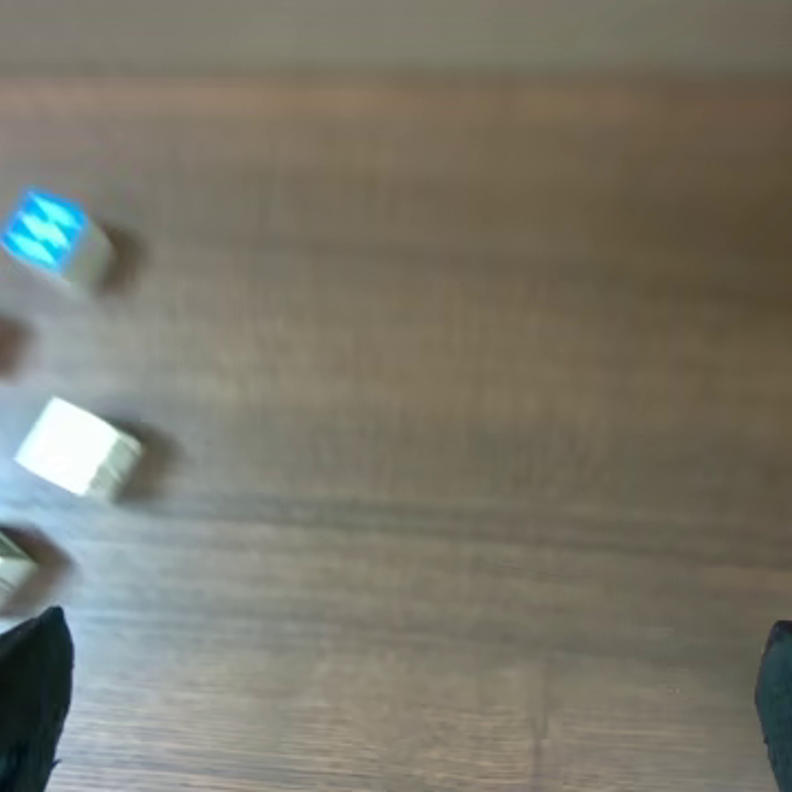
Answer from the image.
Please estimate the fingertips' distance from the number-three block at 53,238. (in cm) Round it. Spell it out.
Answer: thirty centimetres
